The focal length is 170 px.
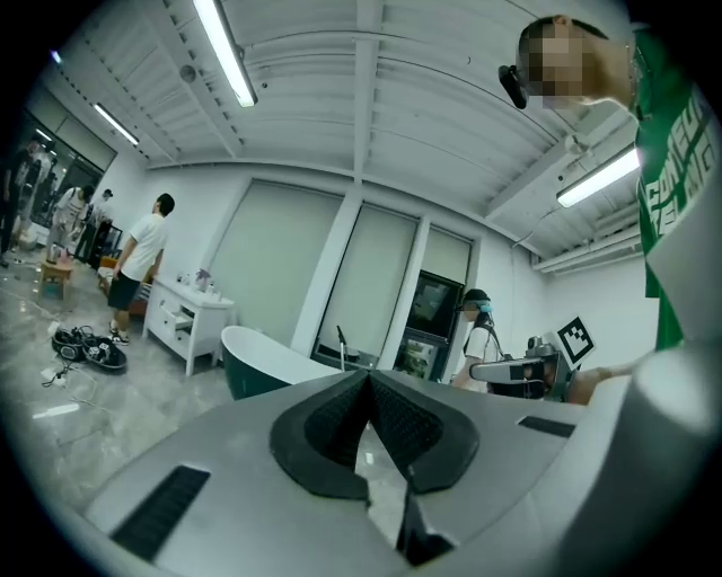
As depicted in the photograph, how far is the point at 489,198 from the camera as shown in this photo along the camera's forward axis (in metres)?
1.664

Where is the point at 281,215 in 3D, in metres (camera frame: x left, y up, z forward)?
(1.111, 0.972, 2.048)

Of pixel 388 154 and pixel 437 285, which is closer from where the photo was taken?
pixel 388 154

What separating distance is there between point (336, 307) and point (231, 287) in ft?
4.568

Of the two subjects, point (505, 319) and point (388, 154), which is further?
point (505, 319)

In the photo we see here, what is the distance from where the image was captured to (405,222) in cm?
214.0

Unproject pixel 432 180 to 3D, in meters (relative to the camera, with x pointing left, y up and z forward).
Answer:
(-0.816, 1.294, 1.771)

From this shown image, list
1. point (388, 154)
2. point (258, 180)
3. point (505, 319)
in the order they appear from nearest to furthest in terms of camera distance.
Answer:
point (388, 154) → point (505, 319) → point (258, 180)

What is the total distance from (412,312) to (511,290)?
1.419 meters

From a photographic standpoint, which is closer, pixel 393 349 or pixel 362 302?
pixel 393 349

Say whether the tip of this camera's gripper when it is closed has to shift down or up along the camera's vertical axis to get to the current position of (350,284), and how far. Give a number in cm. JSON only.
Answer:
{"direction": "up", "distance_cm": 9.8}

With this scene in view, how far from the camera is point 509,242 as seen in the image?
198.0cm

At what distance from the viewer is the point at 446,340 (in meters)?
2.021

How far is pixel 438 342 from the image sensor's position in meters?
2.022

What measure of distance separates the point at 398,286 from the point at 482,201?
1530mm

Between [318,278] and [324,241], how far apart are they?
0.534 metres

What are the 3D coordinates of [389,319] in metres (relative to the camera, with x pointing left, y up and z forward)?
(-0.294, -0.367, 1.964)

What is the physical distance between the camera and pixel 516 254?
1961 mm

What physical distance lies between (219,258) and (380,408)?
2.720m

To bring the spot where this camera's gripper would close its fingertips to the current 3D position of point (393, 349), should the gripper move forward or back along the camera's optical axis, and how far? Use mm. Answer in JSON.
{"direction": "forward", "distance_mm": 1634}

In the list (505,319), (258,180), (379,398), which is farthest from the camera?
(258,180)

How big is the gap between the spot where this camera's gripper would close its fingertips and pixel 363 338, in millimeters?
1891

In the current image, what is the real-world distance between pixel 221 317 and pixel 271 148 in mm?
2289

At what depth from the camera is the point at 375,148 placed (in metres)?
1.572

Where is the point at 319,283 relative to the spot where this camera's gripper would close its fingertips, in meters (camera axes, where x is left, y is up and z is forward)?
(0.488, 0.106, 1.682)

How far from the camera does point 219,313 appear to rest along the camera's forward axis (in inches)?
58.54

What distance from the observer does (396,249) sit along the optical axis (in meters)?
2.082
